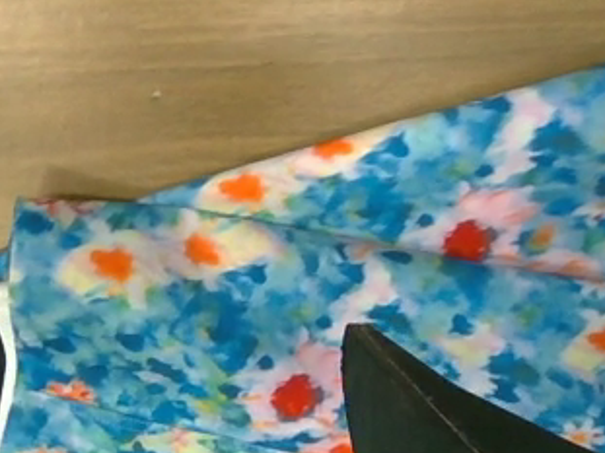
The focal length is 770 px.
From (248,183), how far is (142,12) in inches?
3.18

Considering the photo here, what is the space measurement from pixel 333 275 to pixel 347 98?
71 millimetres

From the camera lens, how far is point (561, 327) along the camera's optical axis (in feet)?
1.05

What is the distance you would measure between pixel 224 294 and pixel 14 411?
0.11 meters

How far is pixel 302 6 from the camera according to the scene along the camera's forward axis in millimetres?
305

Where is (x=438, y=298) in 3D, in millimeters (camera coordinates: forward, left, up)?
(314, -53, -29)

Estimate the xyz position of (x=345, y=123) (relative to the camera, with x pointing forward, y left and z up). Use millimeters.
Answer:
(316, -16, 42)

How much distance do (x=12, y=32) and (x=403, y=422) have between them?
0.26m

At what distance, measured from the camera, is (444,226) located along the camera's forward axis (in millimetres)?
323

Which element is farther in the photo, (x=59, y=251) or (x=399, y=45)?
(x=399, y=45)

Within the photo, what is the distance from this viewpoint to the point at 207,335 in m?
0.30

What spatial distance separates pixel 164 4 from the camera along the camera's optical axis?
0.992 ft

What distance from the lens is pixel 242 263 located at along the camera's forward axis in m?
0.32

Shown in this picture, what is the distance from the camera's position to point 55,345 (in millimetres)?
308

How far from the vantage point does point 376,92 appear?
1.029ft

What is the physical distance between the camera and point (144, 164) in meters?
0.32

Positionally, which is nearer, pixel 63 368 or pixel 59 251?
pixel 59 251

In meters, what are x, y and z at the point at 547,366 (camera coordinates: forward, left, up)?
(0.321, -0.097, -0.057)

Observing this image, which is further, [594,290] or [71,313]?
[594,290]

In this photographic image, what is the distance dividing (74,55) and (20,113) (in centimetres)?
3.4

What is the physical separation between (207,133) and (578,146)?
0.468ft
